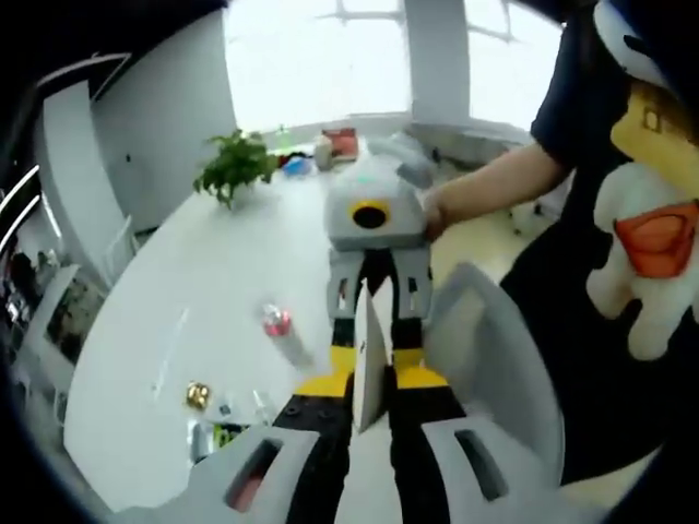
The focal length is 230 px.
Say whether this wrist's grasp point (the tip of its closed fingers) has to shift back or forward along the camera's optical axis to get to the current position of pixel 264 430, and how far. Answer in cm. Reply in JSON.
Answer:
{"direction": "back", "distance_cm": 7.1}

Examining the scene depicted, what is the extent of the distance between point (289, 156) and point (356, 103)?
4.017ft

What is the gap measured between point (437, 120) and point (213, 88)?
2369mm

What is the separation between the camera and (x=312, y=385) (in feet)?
0.30

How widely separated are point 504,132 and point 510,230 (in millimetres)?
1159

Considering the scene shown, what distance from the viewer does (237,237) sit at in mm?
756

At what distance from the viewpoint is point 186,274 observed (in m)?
0.62

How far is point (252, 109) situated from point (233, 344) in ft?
7.68

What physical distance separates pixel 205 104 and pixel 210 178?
184.7 centimetres

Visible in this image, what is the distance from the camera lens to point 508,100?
5.668ft

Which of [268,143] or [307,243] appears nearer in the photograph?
[307,243]

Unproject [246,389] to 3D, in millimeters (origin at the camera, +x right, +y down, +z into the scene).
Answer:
(-208, 245, 360)

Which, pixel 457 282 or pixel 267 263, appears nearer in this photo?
pixel 457 282

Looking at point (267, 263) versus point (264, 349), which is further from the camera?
point (267, 263)

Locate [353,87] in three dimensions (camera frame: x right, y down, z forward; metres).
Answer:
(-0.016, -1.681, 1.801)

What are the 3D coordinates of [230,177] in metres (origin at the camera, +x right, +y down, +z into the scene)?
(-0.484, -0.326, 0.773)

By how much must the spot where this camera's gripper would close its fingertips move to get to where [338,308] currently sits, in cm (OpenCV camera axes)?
(-1.1, -1.3, 5.8)

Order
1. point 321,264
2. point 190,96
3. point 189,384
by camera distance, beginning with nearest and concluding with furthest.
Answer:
point 189,384
point 321,264
point 190,96

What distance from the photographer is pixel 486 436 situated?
0.04 meters

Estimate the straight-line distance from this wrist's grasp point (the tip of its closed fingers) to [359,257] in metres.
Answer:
0.09

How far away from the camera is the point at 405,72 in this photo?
168.5 centimetres

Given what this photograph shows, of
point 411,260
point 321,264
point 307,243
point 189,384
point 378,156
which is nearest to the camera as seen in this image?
point 378,156

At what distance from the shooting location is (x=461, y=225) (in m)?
2.02

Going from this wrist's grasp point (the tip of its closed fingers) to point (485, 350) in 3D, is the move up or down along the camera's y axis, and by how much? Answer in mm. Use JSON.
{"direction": "down", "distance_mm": 101}

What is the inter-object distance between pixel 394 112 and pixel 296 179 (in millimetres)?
1535

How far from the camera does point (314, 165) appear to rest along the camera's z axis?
4.127 feet

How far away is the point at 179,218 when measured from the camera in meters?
0.98
